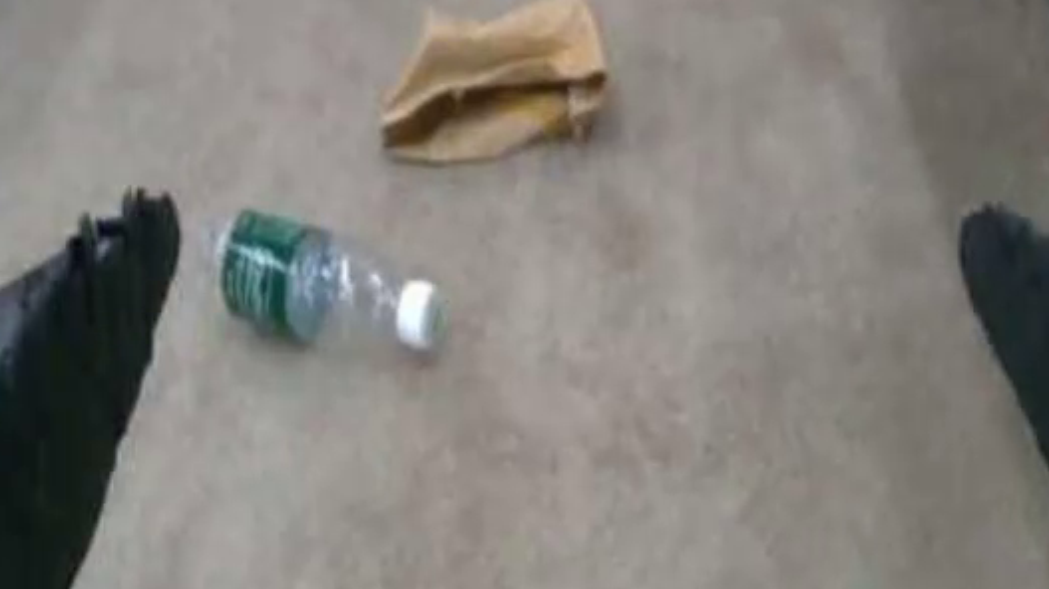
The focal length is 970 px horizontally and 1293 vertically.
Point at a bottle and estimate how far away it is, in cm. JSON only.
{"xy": [293, 279], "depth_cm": 63.6}
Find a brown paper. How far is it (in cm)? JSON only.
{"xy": [512, 80], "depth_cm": 73.6}
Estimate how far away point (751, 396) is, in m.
0.583
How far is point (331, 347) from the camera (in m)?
0.668
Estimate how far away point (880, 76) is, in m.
0.742
